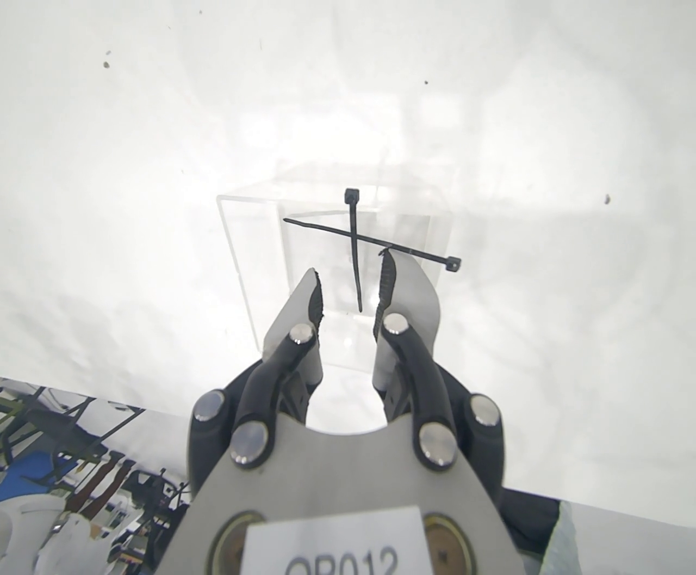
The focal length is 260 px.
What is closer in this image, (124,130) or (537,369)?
(124,130)

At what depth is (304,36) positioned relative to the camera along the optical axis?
0.321 feet

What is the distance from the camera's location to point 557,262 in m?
0.12

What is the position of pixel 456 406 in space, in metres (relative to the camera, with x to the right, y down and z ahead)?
(0.030, 0.038, 0.071)

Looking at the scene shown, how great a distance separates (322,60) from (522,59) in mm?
76

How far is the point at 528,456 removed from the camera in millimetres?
211

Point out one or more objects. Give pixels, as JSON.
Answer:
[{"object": "clear box", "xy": [255, 283]}]

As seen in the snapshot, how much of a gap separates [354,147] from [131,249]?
0.611ft

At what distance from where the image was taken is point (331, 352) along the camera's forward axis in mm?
196

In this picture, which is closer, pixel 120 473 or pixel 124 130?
pixel 124 130

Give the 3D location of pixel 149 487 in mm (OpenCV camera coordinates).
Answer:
(-2951, 3085, 3471)

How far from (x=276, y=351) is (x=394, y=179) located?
0.308ft

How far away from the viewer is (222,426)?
63 mm

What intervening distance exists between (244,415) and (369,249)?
10.2 cm

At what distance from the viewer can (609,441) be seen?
7.14 inches

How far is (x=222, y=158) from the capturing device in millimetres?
131

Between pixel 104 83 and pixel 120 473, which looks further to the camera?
pixel 120 473

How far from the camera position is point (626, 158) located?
3.88 inches
